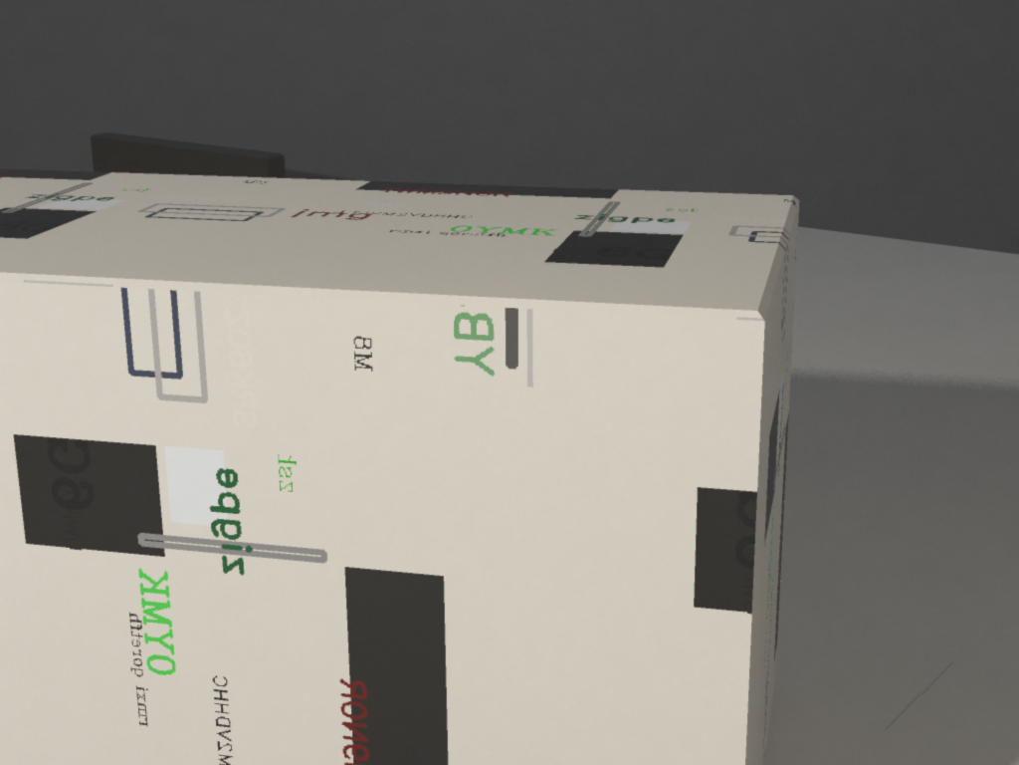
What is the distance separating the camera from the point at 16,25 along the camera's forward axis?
9.721 feet

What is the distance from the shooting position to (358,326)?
0.160 m

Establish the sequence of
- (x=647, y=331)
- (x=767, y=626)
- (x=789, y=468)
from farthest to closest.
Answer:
(x=789, y=468), (x=767, y=626), (x=647, y=331)

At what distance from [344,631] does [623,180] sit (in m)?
2.773

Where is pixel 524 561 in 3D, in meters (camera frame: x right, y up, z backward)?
(0.002, -0.019, -0.164)

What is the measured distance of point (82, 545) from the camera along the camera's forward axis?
0.578 feet

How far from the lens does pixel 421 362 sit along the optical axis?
0.523ft

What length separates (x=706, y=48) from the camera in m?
2.809

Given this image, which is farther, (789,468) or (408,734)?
(789,468)

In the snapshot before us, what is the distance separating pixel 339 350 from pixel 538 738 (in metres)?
0.049

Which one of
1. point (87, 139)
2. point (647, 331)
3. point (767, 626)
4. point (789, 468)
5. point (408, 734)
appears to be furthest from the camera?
point (87, 139)

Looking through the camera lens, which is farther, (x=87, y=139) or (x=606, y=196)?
(x=87, y=139)

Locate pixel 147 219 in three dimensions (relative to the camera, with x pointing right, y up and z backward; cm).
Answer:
(-4.7, 2.1, -19.7)

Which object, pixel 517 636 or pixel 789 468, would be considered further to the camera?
pixel 789 468

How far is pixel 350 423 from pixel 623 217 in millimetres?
52

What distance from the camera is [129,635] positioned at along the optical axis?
7.03 inches

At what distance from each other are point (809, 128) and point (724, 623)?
2.768 metres

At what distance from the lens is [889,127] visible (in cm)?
281.0

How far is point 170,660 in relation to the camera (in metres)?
0.178

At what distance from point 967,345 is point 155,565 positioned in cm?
29.0

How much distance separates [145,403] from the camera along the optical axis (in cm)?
16.9

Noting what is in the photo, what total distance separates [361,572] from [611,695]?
31mm

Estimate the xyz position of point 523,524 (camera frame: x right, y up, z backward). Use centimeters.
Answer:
(0.2, -1.5, -16.2)
